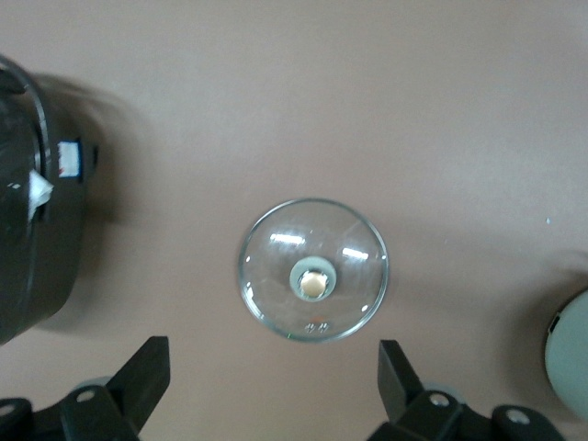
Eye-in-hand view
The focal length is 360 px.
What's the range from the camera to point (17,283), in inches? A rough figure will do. Estimated at 17 in.
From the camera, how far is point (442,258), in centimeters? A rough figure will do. The depth is 57 cm.
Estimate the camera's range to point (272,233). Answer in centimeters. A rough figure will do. The depth is 57 cm.
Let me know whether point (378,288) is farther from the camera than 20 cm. yep
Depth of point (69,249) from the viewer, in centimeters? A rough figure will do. It's about 51 cm away.
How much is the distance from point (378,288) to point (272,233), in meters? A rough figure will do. About 0.19 m, straight-line.
